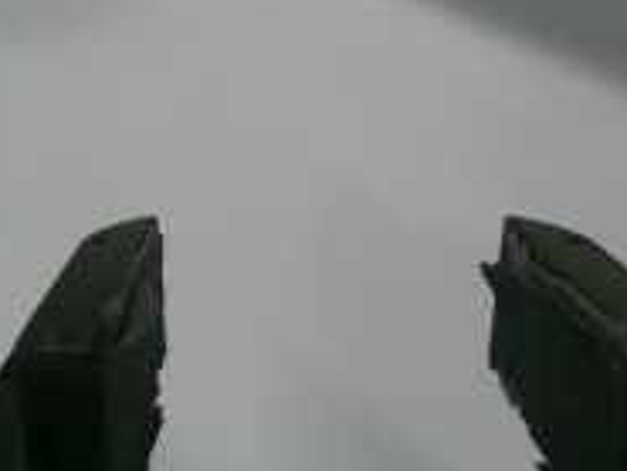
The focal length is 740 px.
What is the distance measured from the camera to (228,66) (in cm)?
25.1

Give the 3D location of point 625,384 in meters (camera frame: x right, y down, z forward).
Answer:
(0.030, 0.015, 0.074)

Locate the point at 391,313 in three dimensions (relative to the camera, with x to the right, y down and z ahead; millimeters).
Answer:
(20, 20, 192)

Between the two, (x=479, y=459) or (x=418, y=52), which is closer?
(x=479, y=459)

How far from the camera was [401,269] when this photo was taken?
197mm

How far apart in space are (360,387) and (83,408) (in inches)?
4.78

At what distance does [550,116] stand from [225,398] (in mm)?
118

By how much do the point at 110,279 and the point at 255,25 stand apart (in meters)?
0.19

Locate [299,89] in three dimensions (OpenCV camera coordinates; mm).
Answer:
(-5, -47, 237)

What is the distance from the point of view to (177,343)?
0.20 meters

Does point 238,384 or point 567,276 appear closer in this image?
point 567,276

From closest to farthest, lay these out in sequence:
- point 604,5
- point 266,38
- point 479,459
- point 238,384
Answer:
point 479,459
point 238,384
point 604,5
point 266,38

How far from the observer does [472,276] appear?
19.1 centimetres

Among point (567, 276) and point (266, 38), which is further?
point (266, 38)

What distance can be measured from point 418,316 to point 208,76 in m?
0.12

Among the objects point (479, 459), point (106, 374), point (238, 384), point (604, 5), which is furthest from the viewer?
point (604, 5)

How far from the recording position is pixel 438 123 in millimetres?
217

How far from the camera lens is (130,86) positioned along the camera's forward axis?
259 mm

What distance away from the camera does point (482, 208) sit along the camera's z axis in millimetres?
200

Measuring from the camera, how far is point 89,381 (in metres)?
0.07

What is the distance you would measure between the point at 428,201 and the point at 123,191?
9.8 centimetres

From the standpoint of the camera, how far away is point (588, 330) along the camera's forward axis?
80mm

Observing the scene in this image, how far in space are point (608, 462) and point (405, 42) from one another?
179 mm
